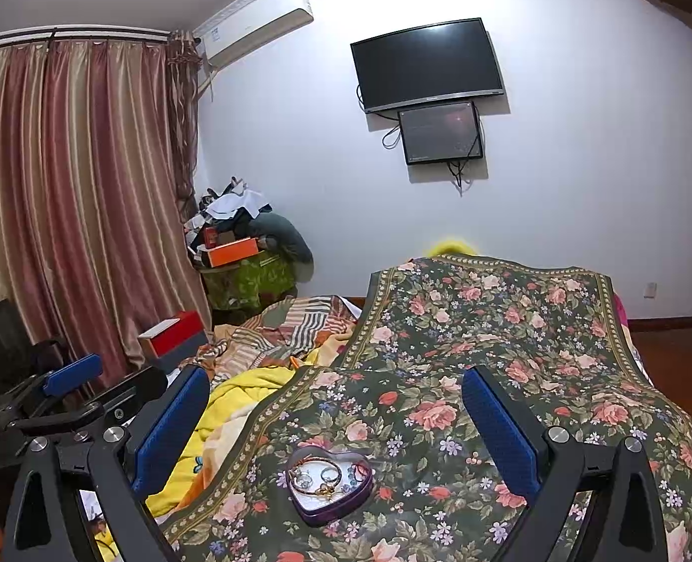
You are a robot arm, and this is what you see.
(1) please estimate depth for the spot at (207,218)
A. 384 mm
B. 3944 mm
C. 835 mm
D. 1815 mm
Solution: D
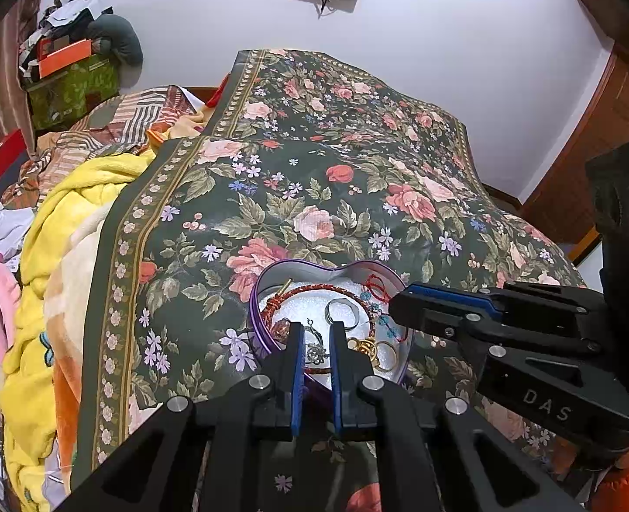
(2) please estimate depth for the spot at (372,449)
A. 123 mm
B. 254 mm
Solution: A
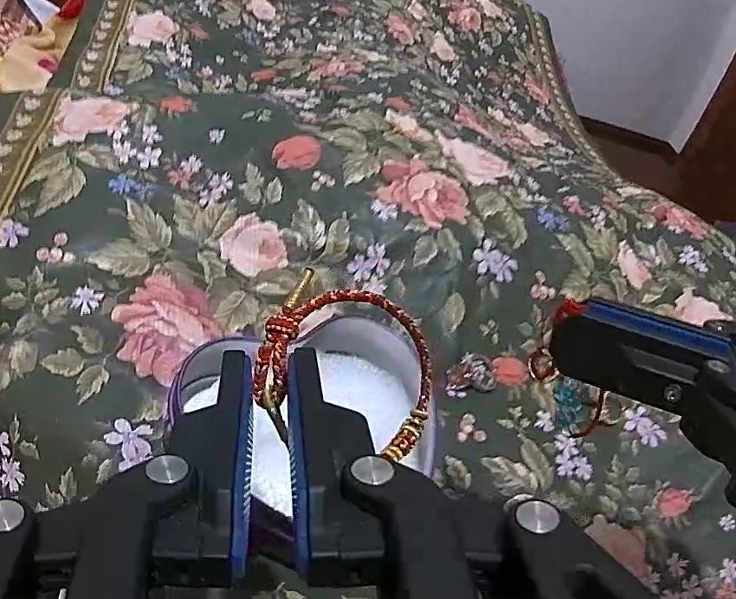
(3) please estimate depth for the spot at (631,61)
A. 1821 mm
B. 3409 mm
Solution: A
